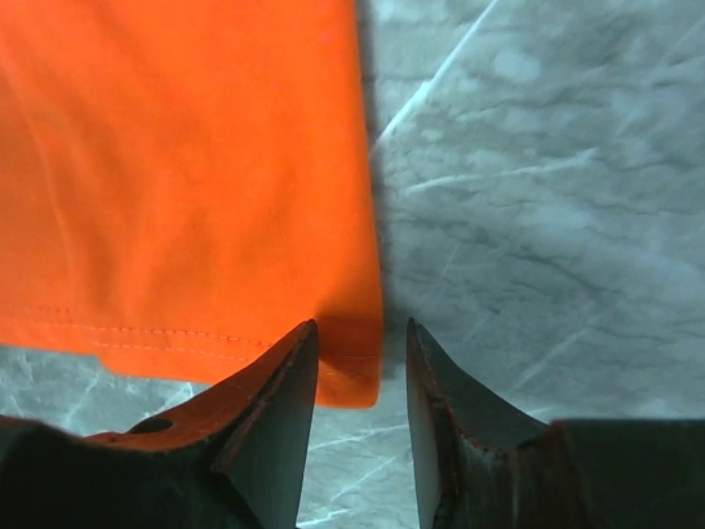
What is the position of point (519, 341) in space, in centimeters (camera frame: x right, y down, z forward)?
(4.8, 2.2, 14.3)

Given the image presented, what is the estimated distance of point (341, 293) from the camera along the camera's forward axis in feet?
0.47

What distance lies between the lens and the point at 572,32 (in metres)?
0.10

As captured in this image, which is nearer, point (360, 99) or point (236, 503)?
point (236, 503)

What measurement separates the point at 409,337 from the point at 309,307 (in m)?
0.03

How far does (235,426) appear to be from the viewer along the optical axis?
3.01 inches

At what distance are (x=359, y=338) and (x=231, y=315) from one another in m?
0.04

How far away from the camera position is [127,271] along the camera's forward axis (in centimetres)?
16.2

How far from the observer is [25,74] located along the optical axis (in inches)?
5.34

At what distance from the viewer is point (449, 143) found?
0.12 meters

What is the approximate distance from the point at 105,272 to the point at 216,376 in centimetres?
4.9

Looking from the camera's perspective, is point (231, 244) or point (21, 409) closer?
point (231, 244)

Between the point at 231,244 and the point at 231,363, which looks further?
the point at 231,363

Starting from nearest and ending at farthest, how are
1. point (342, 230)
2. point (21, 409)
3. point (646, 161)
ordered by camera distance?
point (646, 161), point (342, 230), point (21, 409)

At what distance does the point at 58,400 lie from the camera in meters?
0.22

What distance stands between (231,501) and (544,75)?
0.10 meters

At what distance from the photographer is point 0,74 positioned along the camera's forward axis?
0.456 ft

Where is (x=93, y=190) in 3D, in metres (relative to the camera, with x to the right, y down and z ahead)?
(-0.075, -0.022, 0.150)

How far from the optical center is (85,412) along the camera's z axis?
0.22 m

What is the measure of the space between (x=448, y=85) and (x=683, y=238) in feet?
0.22

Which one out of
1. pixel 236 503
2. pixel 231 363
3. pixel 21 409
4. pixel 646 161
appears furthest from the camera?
pixel 21 409

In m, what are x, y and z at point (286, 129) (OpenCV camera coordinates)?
(-0.016, -0.033, 0.126)
